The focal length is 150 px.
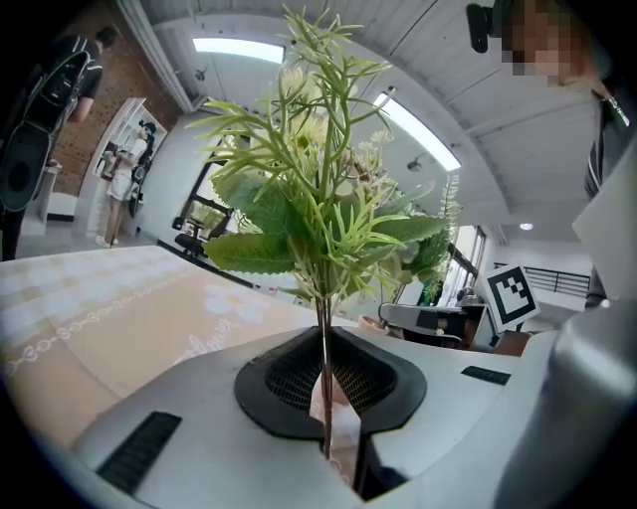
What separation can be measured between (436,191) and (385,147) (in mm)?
1244

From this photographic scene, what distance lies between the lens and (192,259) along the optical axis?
71.27 inches

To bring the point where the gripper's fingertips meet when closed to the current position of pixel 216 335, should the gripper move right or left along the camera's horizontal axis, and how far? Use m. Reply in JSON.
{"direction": "left", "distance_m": 0.178}

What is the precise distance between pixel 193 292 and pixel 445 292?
17.151 feet

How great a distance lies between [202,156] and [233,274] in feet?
7.679

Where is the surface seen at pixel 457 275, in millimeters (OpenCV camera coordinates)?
(4217, 673, 3718)

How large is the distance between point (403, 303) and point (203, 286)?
3.140 meters

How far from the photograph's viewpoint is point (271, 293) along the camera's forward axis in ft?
7.058

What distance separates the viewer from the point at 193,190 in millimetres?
2233

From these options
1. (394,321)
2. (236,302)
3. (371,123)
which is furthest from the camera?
(371,123)

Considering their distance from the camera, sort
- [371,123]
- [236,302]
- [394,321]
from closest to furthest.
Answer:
[394,321] → [236,302] → [371,123]

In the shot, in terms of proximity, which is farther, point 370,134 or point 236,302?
point 370,134

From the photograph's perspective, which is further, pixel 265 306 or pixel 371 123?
pixel 371 123

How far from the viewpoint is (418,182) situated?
2277 millimetres

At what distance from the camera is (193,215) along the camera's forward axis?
228.1 cm

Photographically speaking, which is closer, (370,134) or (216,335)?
(216,335)

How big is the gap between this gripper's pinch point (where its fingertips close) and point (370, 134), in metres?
2.577

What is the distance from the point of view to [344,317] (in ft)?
7.916

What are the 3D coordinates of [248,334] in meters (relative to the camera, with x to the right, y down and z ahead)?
(-0.135, 0.148, 0.241)

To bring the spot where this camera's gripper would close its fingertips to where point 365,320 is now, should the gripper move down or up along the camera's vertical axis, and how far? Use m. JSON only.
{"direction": "down", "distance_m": 0.037}

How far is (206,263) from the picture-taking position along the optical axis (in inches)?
78.16

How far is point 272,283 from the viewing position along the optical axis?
2.171 m

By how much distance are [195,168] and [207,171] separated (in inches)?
9.85

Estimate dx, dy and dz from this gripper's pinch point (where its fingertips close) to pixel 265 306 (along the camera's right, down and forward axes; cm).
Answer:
(-16.2, 9.0, 27.4)

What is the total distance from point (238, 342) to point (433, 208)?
148.34 inches

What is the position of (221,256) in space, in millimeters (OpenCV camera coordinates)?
(-70, 2, 93)

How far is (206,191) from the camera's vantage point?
2.346 m
